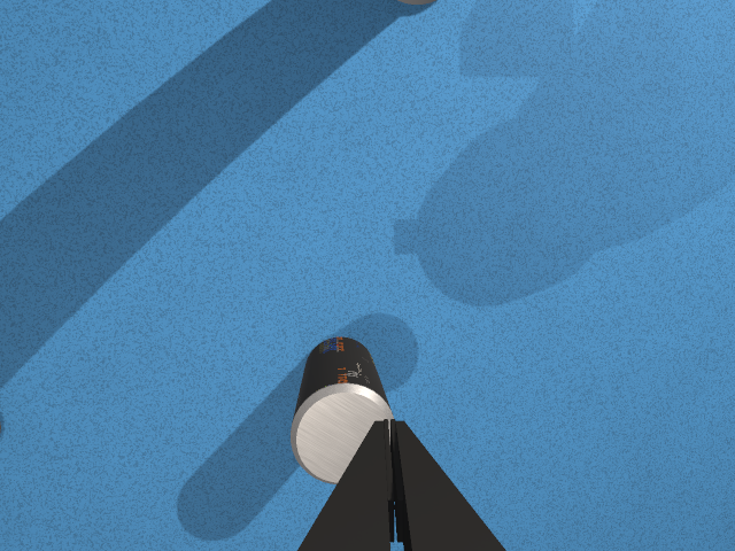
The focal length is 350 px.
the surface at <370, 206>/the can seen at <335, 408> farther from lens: surface at <370, 206>
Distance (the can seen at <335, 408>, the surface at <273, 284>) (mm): 148
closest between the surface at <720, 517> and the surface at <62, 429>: surface at <62, 429>
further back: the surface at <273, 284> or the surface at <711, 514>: surface at <711, 514>
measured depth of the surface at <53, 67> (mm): 291
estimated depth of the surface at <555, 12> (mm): 329
